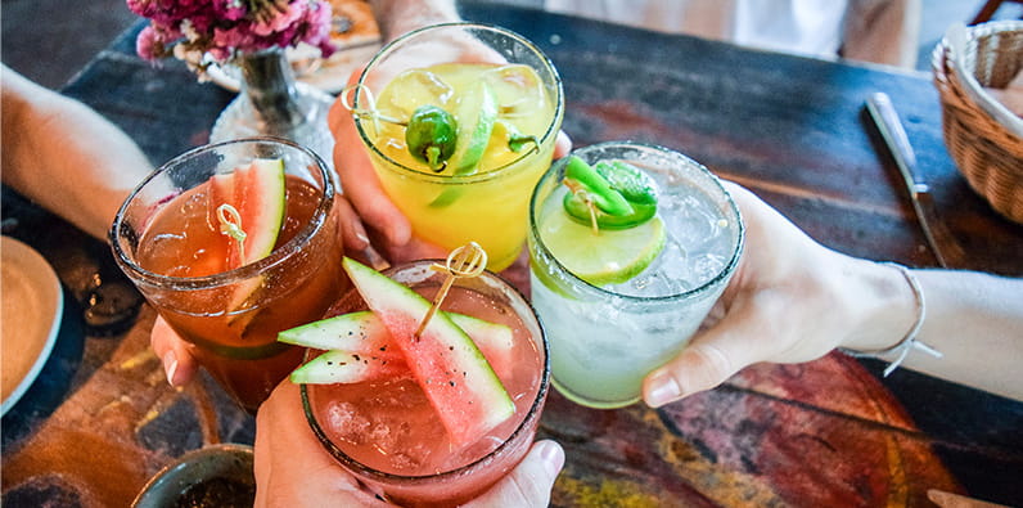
(1) Looking at the picture, what's the actual width of the amber iced drink seen at (234, 254)?
Solution: 8.1 centimeters
(2) Tell me the width of the clear glass vase in the real world.
Solution: 6.0 centimeters
(3) Which has the lower depth value, the lime wedge garnish seen at (602, 247) or the clear glass vase?
Solution: the lime wedge garnish
